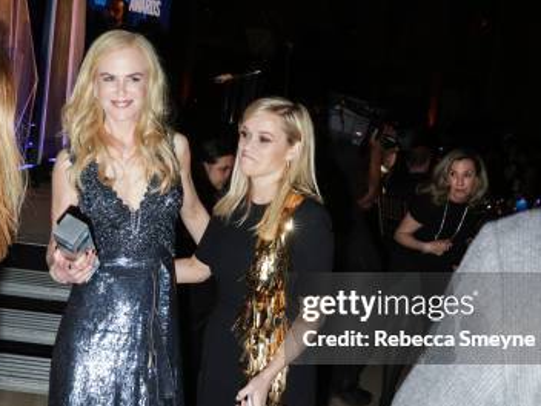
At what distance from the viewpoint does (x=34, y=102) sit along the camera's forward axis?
288 inches

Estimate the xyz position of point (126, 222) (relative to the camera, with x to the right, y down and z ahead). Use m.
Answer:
(-0.46, 0.06, 2.15)

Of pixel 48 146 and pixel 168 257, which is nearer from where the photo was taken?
pixel 168 257

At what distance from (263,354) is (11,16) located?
516 centimetres

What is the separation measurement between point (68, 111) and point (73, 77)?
6676mm

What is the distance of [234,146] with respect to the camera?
11.9ft

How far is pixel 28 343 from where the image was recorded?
3911 millimetres

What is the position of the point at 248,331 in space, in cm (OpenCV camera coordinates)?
(-7, 39, 209)

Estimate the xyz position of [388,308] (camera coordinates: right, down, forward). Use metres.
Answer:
(0.75, 0.68, 4.51)

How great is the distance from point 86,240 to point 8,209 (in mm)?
459

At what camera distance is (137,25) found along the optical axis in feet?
31.5

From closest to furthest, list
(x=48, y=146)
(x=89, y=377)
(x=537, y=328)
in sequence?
(x=537, y=328), (x=89, y=377), (x=48, y=146)

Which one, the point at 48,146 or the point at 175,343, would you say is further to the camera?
the point at 48,146

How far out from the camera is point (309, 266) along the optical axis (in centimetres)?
205

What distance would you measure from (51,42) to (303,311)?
21.2 feet

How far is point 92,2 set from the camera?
9.88 metres

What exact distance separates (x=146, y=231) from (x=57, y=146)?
23.8ft

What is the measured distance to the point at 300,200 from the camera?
212 cm

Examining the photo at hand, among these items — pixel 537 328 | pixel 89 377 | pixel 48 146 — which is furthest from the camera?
pixel 48 146

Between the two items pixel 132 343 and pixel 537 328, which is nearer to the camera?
pixel 537 328

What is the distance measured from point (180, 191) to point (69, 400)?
2.50 feet

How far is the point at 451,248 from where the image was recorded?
3.91 m

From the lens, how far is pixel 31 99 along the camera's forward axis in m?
7.00
